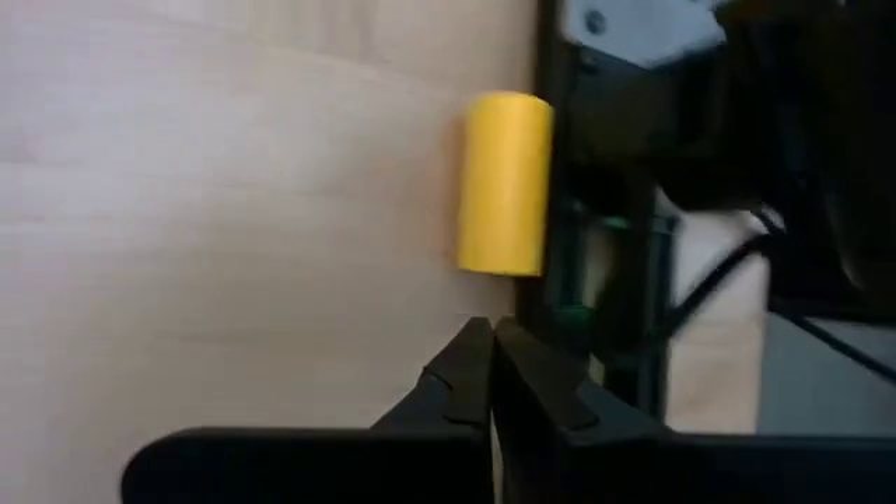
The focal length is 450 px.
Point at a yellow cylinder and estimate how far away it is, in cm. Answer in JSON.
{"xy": [508, 118], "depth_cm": 15.9}
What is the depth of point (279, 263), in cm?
14.8
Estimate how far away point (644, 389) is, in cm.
19.4
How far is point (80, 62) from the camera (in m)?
0.123
